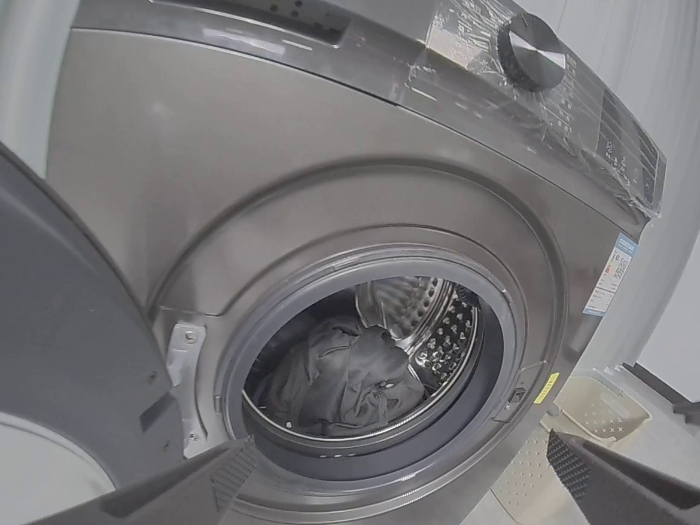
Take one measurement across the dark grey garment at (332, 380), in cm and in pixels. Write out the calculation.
Actual size ≈ 17.6 cm
Opposite edges: (300, 341), (373, 429)
Size in pixels = √((373 − 300)² + (429 − 341)²) = 114 px
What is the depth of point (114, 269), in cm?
11.7
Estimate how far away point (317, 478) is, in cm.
33.7
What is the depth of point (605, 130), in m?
0.245
